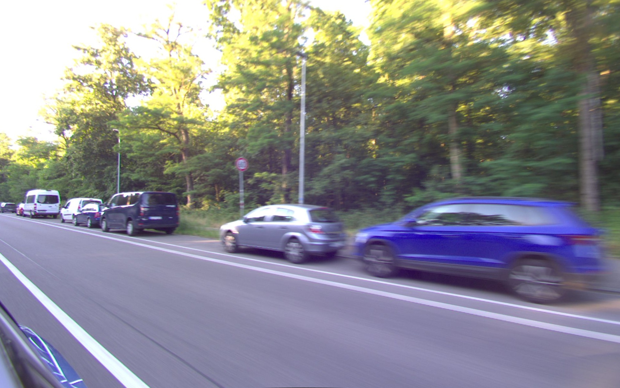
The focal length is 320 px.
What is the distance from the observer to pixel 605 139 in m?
10.5

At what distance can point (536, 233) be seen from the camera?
4.93 metres

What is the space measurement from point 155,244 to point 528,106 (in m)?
13.4

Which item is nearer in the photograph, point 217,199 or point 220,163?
point 220,163

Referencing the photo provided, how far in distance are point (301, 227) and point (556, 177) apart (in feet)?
33.9

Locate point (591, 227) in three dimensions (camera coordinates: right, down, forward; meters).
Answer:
(4.09, 0.48, 4.61)

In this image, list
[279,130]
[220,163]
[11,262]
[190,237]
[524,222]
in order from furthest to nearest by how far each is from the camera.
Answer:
[220,163] → [279,130] → [190,237] → [11,262] → [524,222]

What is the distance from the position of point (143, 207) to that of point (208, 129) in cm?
2055

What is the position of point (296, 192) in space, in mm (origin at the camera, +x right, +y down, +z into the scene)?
(-502, -12, 18355)

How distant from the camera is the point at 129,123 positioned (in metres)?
23.5

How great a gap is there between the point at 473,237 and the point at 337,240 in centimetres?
338

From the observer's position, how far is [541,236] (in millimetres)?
4811

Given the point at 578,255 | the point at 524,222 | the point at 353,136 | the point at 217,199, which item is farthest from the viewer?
the point at 217,199

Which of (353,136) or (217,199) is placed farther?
(217,199)

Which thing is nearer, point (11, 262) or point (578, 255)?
point (578, 255)

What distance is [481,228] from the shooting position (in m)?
5.35

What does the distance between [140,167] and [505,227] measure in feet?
112

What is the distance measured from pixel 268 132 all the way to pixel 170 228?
269 inches

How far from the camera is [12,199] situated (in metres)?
78.0

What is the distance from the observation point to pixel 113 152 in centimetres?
3561

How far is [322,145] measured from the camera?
17.5 metres

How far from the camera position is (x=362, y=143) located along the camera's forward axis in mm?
15219

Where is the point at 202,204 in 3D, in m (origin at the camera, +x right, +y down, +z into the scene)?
(-9.03, 0.97, 28.34)
